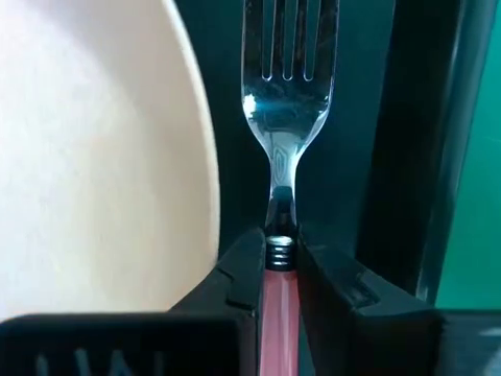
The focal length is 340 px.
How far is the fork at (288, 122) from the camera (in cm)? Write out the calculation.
True span ~ 2.3 cm
Edges: (248, 121), (324, 123)
Apparent span = sqrt((324 - 248)**2 + (123 - 121)**2) = 76 px
Distance = focal length * true span / apparent span = 340 * 2.3 / 76 = 10.3 cm
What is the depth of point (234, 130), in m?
0.121
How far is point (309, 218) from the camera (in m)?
0.124
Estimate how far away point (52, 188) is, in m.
0.135
